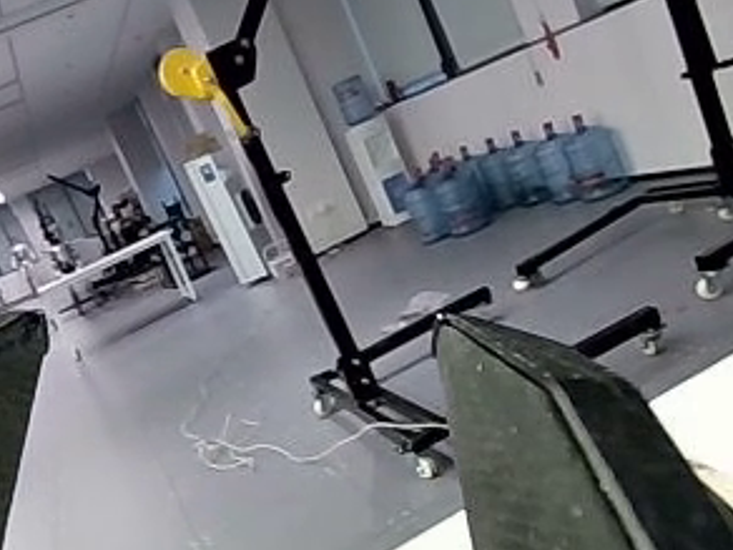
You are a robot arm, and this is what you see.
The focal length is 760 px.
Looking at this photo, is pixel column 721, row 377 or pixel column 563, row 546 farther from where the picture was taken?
pixel column 721, row 377
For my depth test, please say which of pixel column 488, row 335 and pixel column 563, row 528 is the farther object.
pixel column 488, row 335
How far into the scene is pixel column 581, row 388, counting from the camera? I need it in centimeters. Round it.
8cm
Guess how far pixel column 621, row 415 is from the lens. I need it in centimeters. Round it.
7cm
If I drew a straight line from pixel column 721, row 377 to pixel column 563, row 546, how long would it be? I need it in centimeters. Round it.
59cm
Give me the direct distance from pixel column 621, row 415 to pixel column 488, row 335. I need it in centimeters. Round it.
2cm
